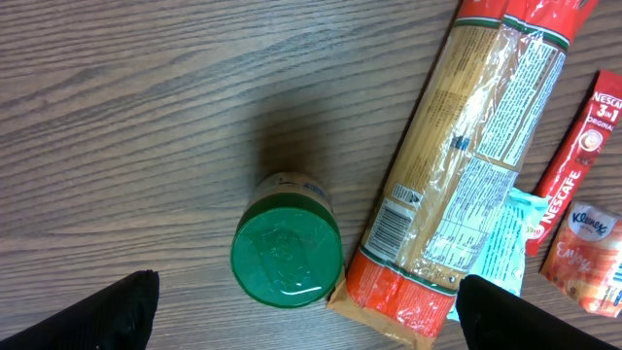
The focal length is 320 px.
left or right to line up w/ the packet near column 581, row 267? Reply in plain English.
I'm going with right.

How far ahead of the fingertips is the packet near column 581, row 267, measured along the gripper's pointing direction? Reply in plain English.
0.121 meters from the fingertips.

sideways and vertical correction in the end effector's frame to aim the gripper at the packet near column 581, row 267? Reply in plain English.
Move the gripper 0.212 meters to the right and 0.097 meters down.

